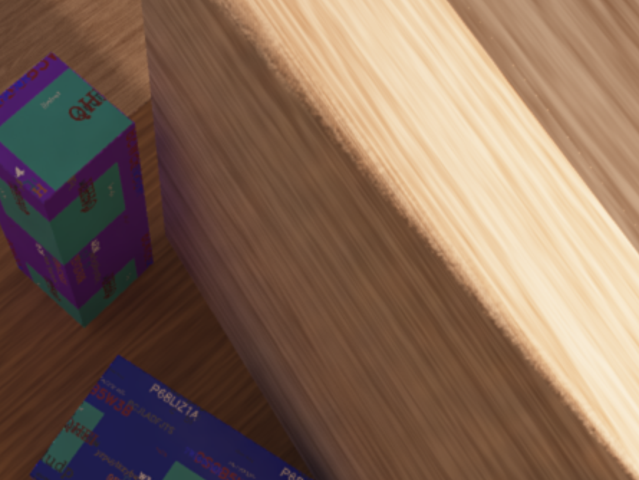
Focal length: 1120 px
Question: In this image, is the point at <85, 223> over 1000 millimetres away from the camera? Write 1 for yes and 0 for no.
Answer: 0

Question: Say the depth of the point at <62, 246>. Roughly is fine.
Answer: 667 millimetres

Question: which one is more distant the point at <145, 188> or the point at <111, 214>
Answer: The point at <145, 188>

